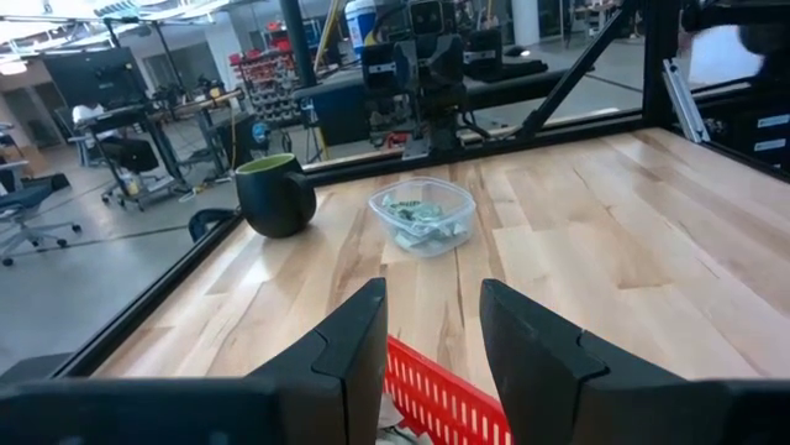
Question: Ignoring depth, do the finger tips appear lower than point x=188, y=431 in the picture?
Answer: No.

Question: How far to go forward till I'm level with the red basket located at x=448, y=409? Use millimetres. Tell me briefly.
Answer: About 82 mm along the axis.

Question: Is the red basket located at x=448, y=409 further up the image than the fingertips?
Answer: No.

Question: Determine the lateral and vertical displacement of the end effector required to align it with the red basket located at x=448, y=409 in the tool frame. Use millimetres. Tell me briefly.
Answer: Translate 18 mm right and 121 mm down.

